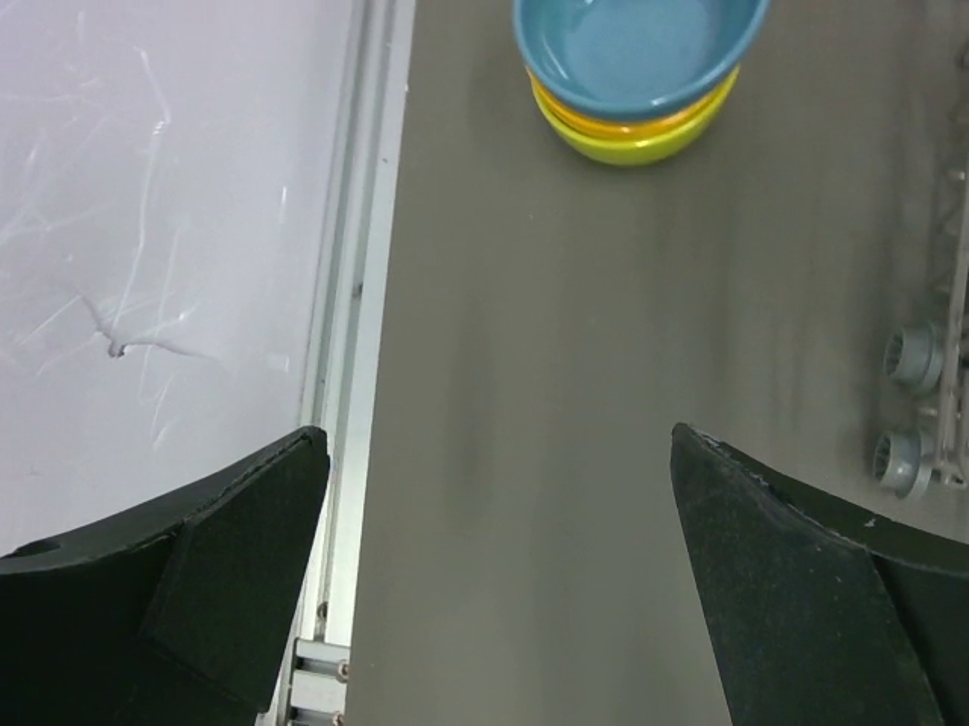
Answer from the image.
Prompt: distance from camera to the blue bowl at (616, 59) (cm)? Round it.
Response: 31 centimetres

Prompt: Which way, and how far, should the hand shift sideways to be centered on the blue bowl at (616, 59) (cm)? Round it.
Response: 6 centimetres right

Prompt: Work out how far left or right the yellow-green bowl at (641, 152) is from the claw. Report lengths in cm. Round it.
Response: 8 centimetres right

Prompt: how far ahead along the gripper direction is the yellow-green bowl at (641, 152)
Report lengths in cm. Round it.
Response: 21 centimetres

